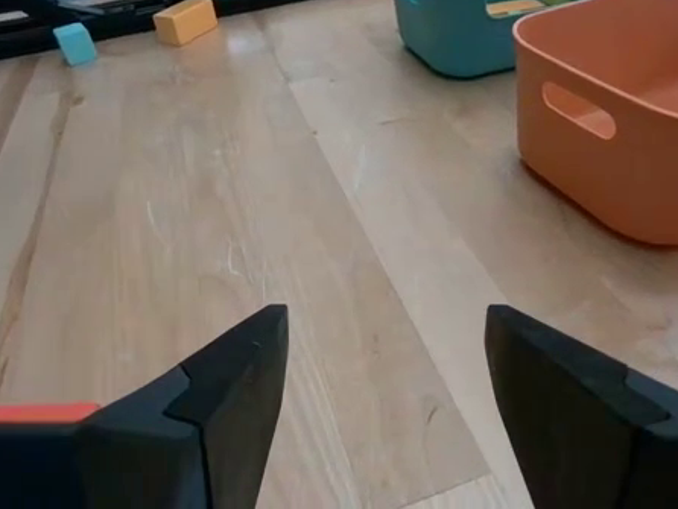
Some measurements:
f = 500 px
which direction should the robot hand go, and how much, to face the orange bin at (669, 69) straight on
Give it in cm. Jog 22.1 cm to the right and 4.7 cm up.
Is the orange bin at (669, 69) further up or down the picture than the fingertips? The orange bin at (669, 69) is further up in the picture.
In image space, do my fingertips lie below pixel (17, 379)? No.
